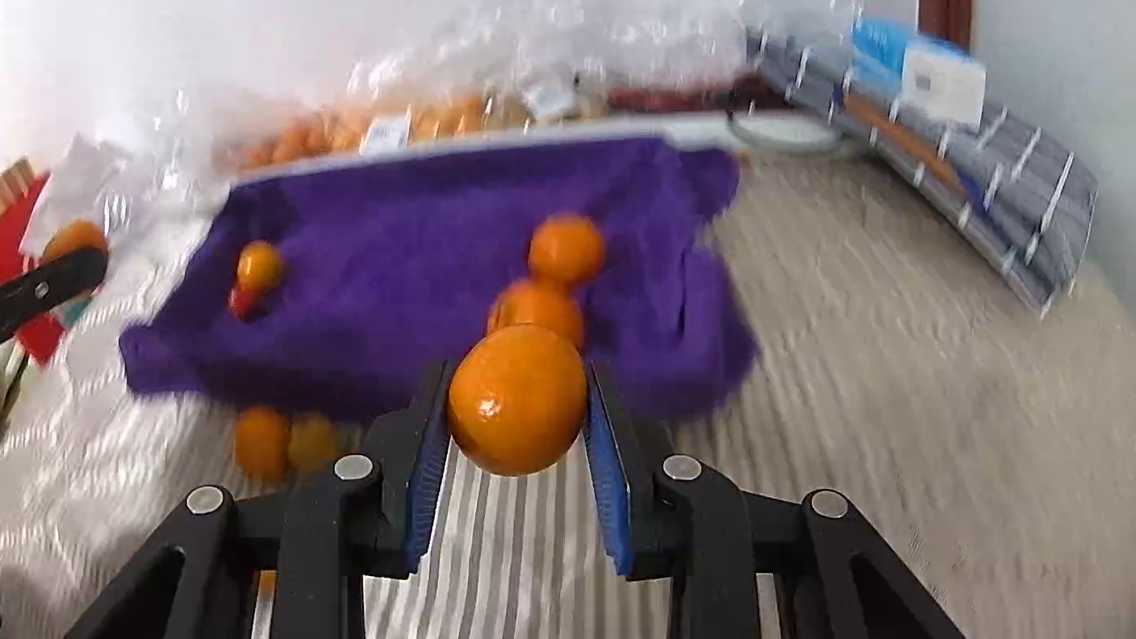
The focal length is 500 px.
[request] check: width of the small orange located at x=518, y=395 < 70 mm? Yes or no?
[reply] yes
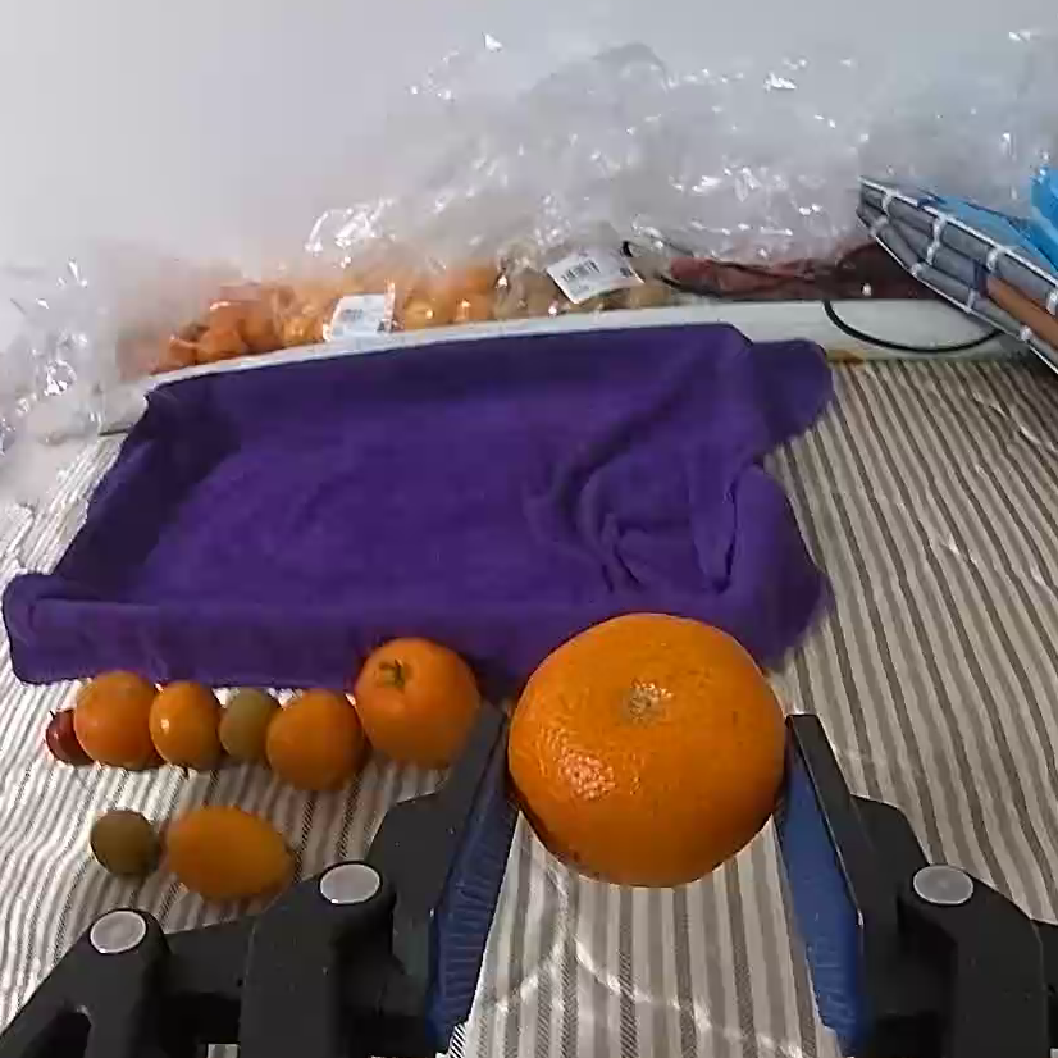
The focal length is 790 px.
[request] check: width of the large orange located at x=647, y=735 < 90 mm? Yes or no?
[reply] yes
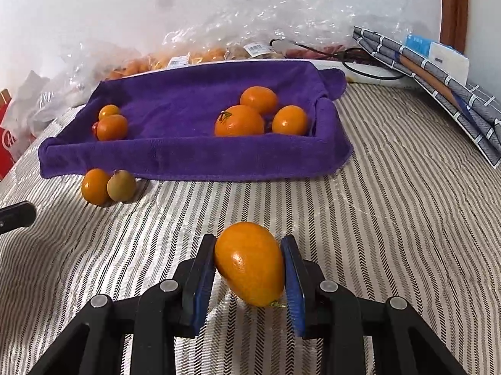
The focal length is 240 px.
[request] check: width of the oblong orange fruit located at x=249, y=262 < 14 mm? Yes or no?
[reply] no
